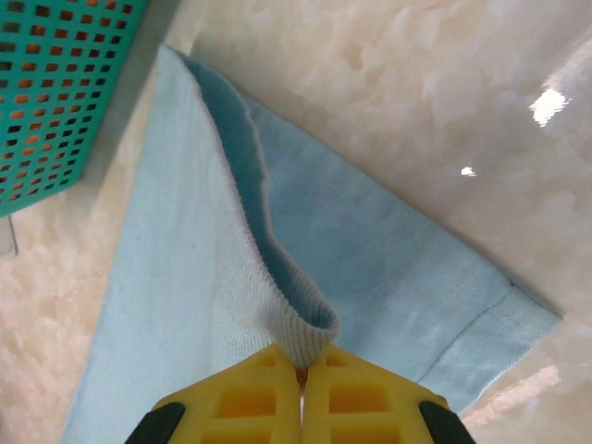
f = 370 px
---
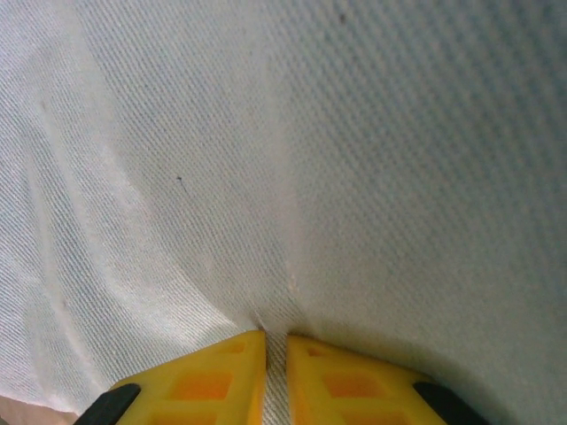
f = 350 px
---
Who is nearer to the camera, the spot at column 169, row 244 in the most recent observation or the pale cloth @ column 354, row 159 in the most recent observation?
pale cloth @ column 354, row 159 in the most recent observation
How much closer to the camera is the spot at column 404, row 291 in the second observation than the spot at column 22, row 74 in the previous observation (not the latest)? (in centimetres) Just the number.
13.2
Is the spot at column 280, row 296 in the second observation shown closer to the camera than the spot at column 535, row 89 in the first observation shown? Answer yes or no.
yes
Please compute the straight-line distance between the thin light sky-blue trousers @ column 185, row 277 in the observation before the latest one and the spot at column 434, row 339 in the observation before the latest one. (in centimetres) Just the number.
17.2
